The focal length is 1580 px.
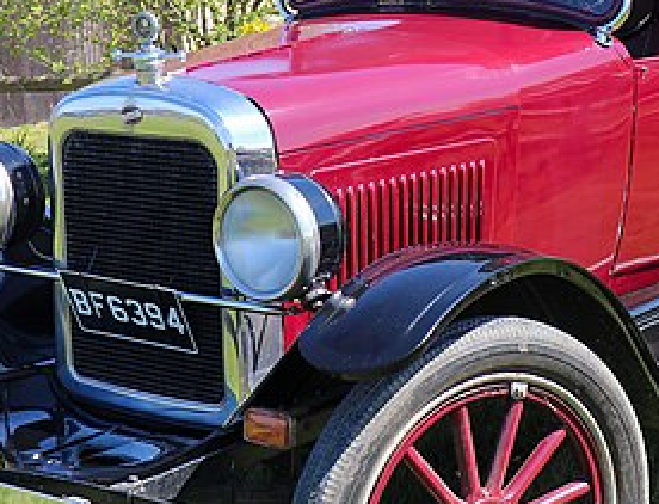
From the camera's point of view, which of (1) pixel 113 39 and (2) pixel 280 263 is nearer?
(2) pixel 280 263

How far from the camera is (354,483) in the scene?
315 centimetres

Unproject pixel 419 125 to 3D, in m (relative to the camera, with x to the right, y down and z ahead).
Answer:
(0.21, -0.30, 3.77)

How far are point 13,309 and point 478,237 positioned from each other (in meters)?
1.28

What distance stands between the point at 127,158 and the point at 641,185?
4.89 feet

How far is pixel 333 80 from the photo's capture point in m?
3.82

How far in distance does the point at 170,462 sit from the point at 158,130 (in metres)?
0.77

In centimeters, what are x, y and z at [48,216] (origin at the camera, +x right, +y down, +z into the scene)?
(-77, -10, 438)

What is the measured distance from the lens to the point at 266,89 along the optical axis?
373cm

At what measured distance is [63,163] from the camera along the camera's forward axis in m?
3.88

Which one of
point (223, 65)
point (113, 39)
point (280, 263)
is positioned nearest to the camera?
point (280, 263)

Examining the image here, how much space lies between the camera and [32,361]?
13.4 ft

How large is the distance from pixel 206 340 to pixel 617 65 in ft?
4.56

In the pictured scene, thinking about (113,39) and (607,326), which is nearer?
(607,326)

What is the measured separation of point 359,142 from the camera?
3671 millimetres

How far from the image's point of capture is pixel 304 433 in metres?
3.43

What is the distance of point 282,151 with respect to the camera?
11.7 feet

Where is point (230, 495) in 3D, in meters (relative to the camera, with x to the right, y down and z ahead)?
(-0.22, 0.54, 3.52)

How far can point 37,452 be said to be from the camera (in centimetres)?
370

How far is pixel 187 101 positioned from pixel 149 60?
193 millimetres

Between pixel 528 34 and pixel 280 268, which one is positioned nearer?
pixel 280 268

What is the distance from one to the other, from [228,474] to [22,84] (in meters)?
7.77

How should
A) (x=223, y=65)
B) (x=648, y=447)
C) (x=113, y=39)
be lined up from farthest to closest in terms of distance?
(x=113, y=39), (x=648, y=447), (x=223, y=65)
